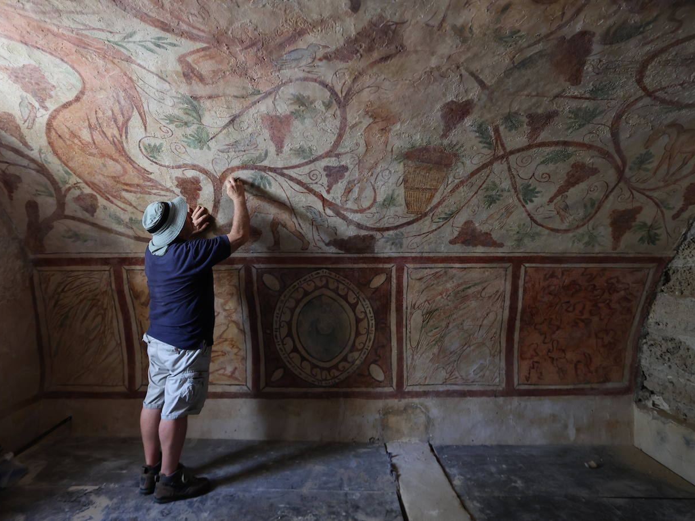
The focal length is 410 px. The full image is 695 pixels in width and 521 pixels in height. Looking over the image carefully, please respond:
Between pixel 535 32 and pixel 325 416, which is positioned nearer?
pixel 535 32

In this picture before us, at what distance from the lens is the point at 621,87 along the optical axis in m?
2.32

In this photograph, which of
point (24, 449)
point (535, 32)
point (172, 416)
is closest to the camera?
point (535, 32)

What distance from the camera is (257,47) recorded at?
7.09 ft

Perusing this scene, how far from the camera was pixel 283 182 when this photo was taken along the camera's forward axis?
2.77 meters

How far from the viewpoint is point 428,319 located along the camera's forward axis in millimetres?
3241

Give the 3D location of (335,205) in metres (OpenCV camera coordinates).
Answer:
(-0.08, -0.39, 2.88)

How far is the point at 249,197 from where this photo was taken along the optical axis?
2.87 meters

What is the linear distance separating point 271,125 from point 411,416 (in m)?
2.44

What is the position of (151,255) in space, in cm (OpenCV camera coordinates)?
(-129, -4, 268)

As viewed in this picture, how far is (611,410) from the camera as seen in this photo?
3.33 metres

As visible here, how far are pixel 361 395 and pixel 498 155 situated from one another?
2.08 meters

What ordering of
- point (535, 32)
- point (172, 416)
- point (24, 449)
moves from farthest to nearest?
1. point (24, 449)
2. point (172, 416)
3. point (535, 32)

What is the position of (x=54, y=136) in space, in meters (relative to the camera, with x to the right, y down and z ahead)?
(-1.86, -0.79, 2.59)

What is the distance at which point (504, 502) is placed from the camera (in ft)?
8.49

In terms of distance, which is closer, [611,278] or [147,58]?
[147,58]

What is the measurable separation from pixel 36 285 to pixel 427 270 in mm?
3091

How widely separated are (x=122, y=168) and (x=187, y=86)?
2.68ft

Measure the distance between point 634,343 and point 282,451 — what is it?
2.98 meters

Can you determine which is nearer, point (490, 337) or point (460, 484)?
point (460, 484)

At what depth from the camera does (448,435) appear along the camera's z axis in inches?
130

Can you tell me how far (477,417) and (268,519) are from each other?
1792 millimetres

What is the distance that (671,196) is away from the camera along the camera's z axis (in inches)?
112
